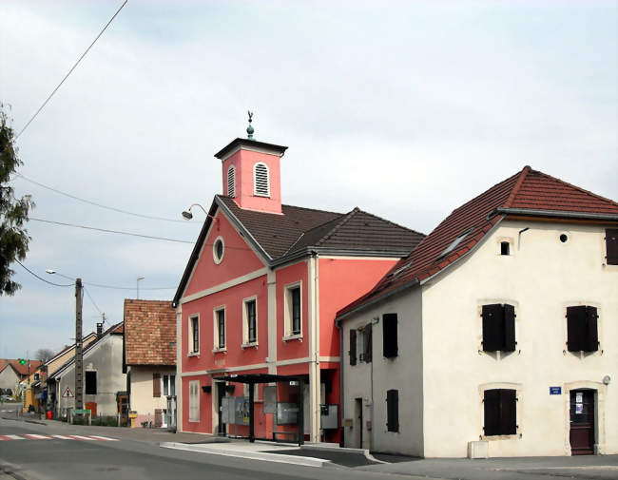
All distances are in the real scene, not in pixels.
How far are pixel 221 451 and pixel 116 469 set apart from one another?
629 centimetres

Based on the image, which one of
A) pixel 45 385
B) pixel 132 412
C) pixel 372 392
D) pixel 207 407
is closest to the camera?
pixel 372 392

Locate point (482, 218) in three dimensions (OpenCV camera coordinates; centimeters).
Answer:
(513, -65, 2470)

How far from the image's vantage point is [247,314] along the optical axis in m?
33.2

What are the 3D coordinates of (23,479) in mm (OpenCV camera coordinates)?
(-5269, 4418, 15406)

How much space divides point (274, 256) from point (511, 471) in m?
15.4

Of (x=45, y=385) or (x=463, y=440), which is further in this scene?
(x=45, y=385)

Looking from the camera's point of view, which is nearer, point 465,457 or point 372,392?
point 465,457

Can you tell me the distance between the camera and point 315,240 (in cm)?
2984

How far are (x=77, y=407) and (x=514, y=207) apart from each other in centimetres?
3001

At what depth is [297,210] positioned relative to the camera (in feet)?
123

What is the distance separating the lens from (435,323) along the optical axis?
2233 centimetres

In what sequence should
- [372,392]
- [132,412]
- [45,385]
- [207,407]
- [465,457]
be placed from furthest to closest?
1. [45,385]
2. [132,412]
3. [207,407]
4. [372,392]
5. [465,457]

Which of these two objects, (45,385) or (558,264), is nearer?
(558,264)

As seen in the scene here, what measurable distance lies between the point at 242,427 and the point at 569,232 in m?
15.1

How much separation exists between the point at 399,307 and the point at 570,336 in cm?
481

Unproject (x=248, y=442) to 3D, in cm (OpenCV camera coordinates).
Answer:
(-201, 673, 2775)

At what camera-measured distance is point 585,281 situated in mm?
23875

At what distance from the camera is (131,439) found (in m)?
31.5

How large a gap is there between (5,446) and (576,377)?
16754 mm

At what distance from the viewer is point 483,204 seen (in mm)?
26172

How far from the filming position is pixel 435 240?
90.1 feet

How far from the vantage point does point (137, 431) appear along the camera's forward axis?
132 feet
